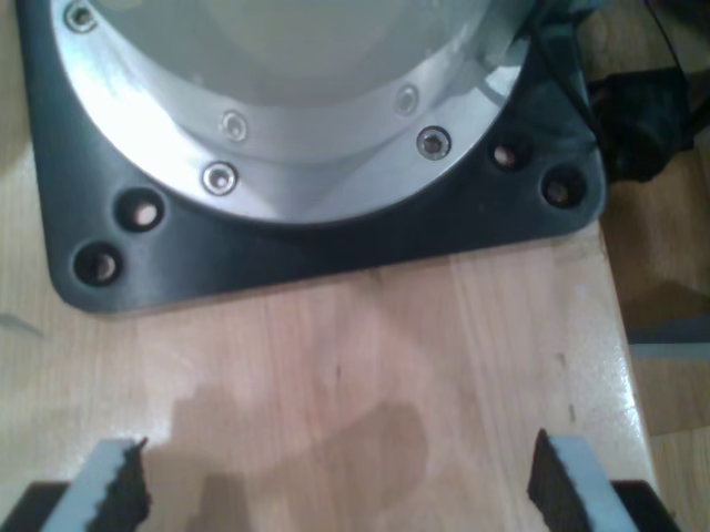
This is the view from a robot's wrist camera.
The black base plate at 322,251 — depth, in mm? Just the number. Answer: 167
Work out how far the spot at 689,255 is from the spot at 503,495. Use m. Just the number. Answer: 0.962
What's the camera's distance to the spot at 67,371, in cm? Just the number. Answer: 17.8
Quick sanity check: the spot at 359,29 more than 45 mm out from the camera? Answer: yep
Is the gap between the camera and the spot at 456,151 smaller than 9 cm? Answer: nope
